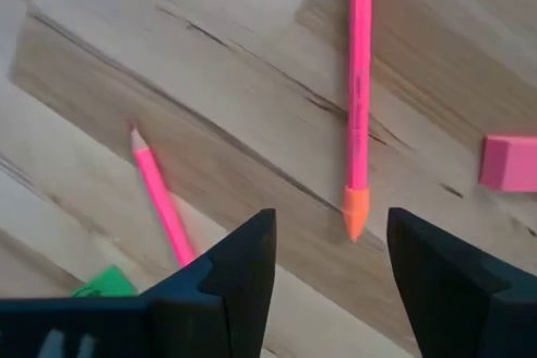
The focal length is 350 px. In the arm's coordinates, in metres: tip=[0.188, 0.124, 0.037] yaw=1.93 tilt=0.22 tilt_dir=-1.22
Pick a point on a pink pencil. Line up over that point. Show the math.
Pink pencil: pixel (163, 203)
Going straight down, the gripper lands at: (351, 167)
Gap right in the image ~ -0.090 m
Gap up in the image ~ -0.024 m
Image right, in the arm's axes = (cos(yaw), sin(yaw)) = (cos(1.93), sin(1.93)) = (-0.352, 0.936)
Image up, in the arm's axes = (-sin(yaw), cos(yaw)) = (-0.936, -0.352)
Move = gap right * image right + gap up * image up = -0.090 * (-0.352, 0.936) + (-0.024) * (-0.936, -0.352) = (0.054, -0.076) m
New position = tip + move = (0.188, 0.124) + (0.054, -0.076) = (0.242, 0.048) m
Distance to move = sqrt(0.054**2 + (-0.076)**2) = 0.093 m
Lined up before the move (within 0.02 m)? 0.093 >= 0.02, so no
